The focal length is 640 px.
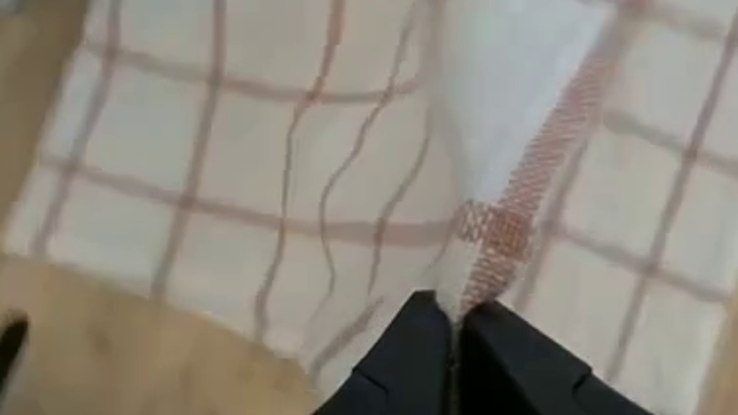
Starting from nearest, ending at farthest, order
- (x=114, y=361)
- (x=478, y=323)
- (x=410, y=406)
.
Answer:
(x=410, y=406)
(x=478, y=323)
(x=114, y=361)

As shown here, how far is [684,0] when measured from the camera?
0.335m

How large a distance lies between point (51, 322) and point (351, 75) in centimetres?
19.5

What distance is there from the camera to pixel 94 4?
331 mm

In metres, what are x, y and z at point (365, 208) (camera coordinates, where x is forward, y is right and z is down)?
(0.321, -0.002, 0.001)

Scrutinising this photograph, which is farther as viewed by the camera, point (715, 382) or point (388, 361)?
point (715, 382)

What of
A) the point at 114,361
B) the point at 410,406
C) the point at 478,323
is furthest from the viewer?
the point at 114,361

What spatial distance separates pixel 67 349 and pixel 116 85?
13.6 centimetres

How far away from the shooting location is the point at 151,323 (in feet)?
1.032

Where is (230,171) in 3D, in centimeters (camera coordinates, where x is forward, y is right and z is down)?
(32.3, -7.1, -1.8)

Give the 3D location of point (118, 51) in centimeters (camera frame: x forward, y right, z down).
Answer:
(32.9, -13.0, -8.0)

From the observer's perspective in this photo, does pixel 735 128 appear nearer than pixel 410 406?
No

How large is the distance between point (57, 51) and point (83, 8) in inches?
1.03

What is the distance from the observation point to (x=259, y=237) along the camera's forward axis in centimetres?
32.0

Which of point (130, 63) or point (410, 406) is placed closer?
point (410, 406)

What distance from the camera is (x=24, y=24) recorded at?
12.99 inches

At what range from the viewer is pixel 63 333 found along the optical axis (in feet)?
1.028

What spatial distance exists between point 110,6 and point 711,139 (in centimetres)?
32.2

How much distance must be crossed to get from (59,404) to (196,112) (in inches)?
6.29

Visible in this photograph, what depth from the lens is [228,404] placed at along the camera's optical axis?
1.021 ft

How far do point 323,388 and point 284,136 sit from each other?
12.8cm

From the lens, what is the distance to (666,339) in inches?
12.57

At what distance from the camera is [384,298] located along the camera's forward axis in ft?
1.039
